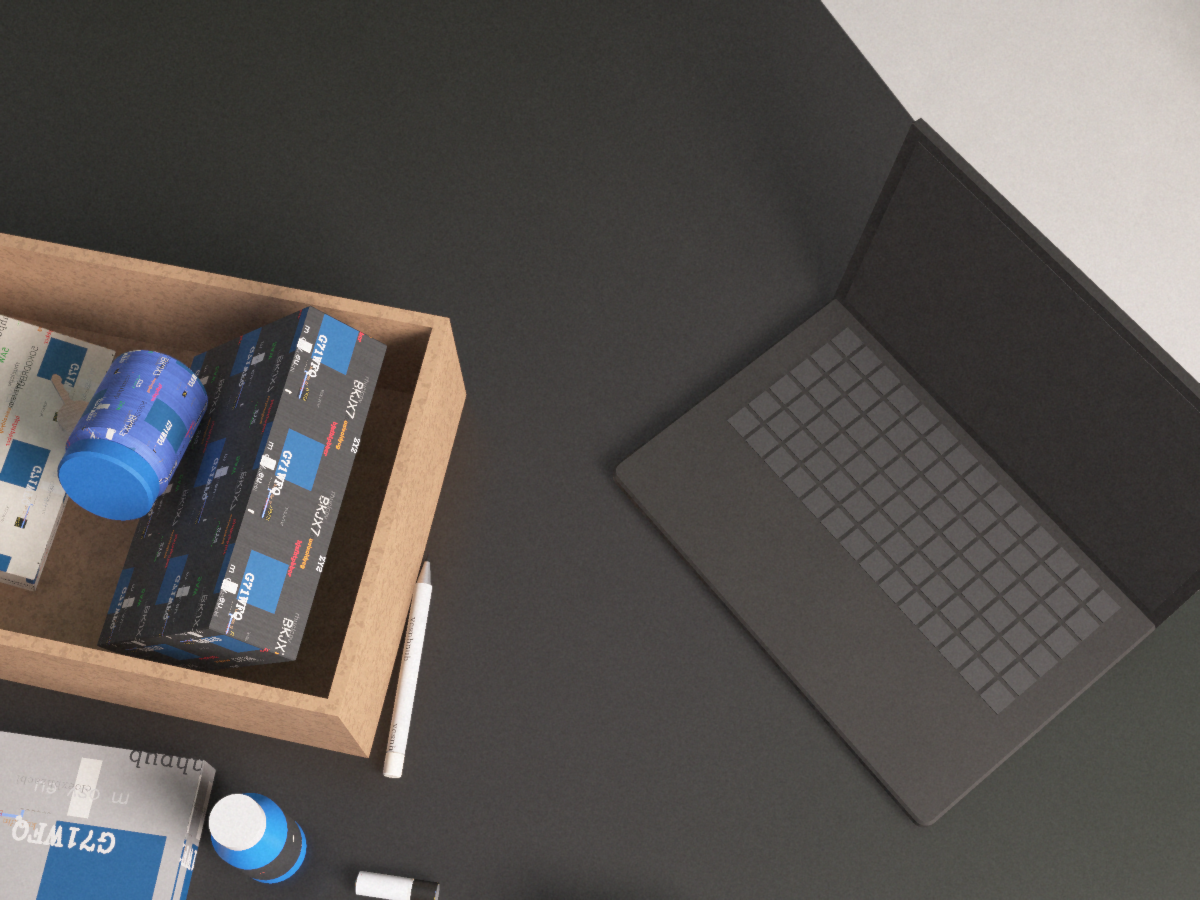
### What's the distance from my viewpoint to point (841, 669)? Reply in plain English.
Estimated at 107.1 cm.

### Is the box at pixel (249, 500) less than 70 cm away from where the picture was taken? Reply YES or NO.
NO

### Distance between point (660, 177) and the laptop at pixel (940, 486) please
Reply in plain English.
The distance is about 31.0 cm.

